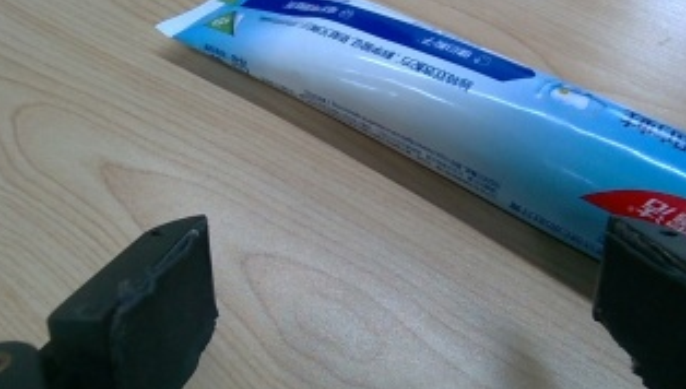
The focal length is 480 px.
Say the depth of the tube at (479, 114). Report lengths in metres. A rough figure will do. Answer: 0.12 metres
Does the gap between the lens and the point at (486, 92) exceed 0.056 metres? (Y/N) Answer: Y
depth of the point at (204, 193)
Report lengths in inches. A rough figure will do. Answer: 6 inches
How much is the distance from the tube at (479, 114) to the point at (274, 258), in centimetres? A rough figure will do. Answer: 7 centimetres
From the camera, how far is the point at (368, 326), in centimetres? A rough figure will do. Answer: 12 centimetres
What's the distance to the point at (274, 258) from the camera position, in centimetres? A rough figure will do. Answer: 13 centimetres
